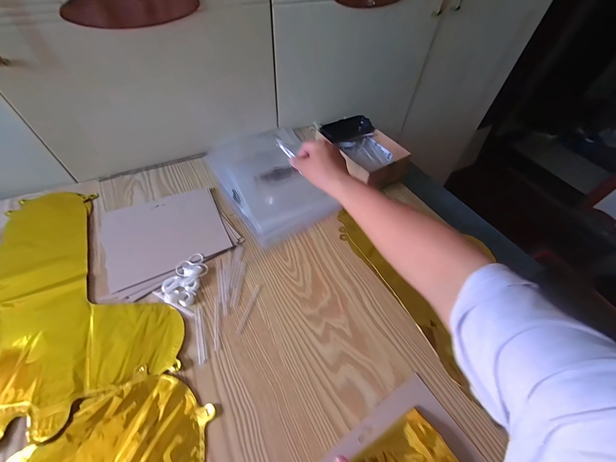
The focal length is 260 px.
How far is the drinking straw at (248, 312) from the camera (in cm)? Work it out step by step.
Endpoints: (259, 285), (237, 334)
Real size: about 8.2 cm
Apparent size = sqrt((259 - 237)^2 + (334 - 285)^2) = 54 px
Distance = focal length * real size / apparent size = 260 * 8.2 / 54 = 39.5 cm
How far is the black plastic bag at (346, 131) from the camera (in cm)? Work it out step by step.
Endpoints: (323, 135), (371, 123)
Real size: about 11.3 cm
Apparent size = sqrt((371 - 323)^2 + (135 - 123)^2) = 49 px
Distance = focal length * real size / apparent size = 260 * 11.3 / 49 = 60.0 cm
